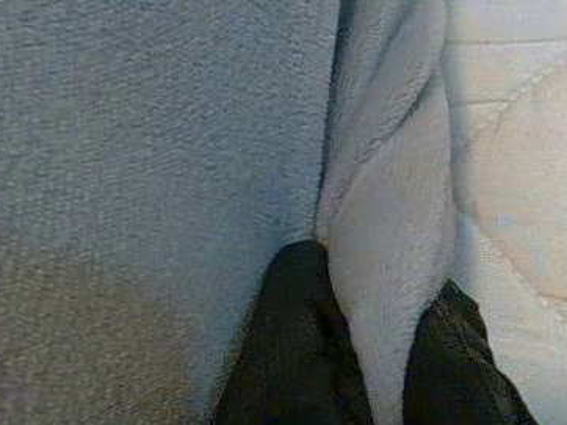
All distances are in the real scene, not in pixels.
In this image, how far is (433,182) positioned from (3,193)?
2.13 inches

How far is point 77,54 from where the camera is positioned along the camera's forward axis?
67 millimetres

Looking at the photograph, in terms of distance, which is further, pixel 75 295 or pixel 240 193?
pixel 240 193

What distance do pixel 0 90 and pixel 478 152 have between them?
0.298 feet

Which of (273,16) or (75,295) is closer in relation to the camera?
(75,295)

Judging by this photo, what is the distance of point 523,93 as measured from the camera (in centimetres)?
13.1

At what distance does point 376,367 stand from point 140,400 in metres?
0.026

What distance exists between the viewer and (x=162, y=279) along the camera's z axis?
7.5 centimetres

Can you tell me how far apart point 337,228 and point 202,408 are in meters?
0.031

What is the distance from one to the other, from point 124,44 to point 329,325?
39mm

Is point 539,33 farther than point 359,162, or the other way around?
point 539,33

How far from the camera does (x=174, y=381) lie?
0.074 metres

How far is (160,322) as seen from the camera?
74 mm

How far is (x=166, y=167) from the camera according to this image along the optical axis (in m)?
0.076

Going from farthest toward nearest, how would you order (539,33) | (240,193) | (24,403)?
(539,33) → (240,193) → (24,403)

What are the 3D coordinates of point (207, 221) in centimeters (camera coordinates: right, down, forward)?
(-1.0, 0.1, 8.1)

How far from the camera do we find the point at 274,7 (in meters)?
0.090

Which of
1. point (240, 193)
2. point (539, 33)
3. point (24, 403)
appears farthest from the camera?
point (539, 33)

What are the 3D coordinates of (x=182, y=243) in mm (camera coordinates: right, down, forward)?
(-12, 4, 78)

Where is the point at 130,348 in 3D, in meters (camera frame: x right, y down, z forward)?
(-0.017, 0.015, 0.070)

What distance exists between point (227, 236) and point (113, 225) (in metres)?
0.019

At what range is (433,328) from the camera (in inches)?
2.74

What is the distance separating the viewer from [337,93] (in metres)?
0.104
